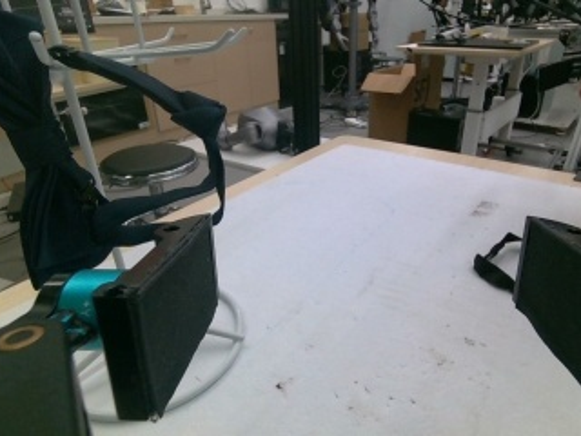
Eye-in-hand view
Depth estimate for the point at (256,242), please. Report lengths in cm. Answer in JSON.
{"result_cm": 43.8}
Depth estimate for the point at (482,269), please. Report lengths in cm. Answer in JSON.
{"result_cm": 35.5}
Depth estimate for the point at (227,109), please. Report lengths in cm. Answer in JSON.
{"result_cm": 330.9}
